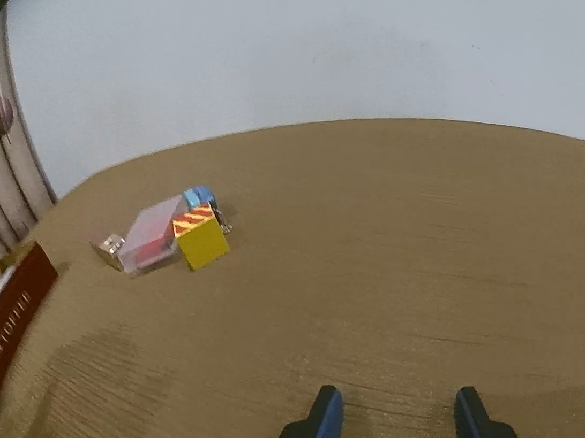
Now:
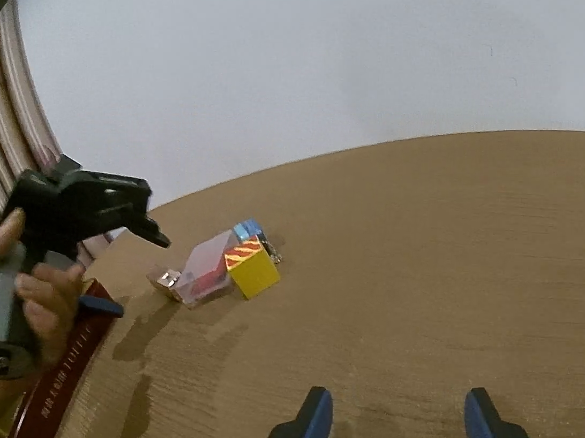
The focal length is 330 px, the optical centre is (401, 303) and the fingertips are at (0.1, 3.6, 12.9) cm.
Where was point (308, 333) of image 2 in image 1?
[262, 314]
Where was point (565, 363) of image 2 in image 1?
[530, 365]
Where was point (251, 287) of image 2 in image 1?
[198, 258]
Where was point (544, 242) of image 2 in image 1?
[509, 240]
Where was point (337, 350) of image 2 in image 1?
[294, 333]
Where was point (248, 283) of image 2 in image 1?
[196, 253]
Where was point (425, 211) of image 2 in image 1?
[388, 194]
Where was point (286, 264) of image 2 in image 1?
[237, 235]
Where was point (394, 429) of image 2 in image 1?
[357, 421]
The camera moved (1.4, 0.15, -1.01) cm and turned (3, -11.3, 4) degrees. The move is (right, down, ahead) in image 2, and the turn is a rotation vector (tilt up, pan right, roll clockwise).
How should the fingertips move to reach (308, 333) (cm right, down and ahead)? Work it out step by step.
Match in image 1: (262, 314)
Lens distortion: too large to triangulate
Depth by eye ≈ 20.2 cm
Right of the camera ≈ -5.9 cm
Down from the camera ≈ 1.9 cm
From the fingertips = (right, down, depth) − fingertips = (-5.9, 1.9, 20.2) − (0.1, 3.6, 12.9) = (-6.0, -1.7, 7.3) cm
Would the fingertips close on that exact spot? no
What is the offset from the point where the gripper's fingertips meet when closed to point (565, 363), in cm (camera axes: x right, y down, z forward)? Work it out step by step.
Match in image 1: (530, 365)
Lens distortion: too large to triangulate
Depth by eye ≈ 14.9 cm
Right of the camera ≈ 8.2 cm
Down from the camera ≈ 3.1 cm
From the fingertips = (right, down, depth) − fingertips = (8.2, 3.1, 14.9) − (0.1, 3.6, 12.9) = (8.1, -0.5, 2.0) cm
Would the fingertips close on that exact spot? no
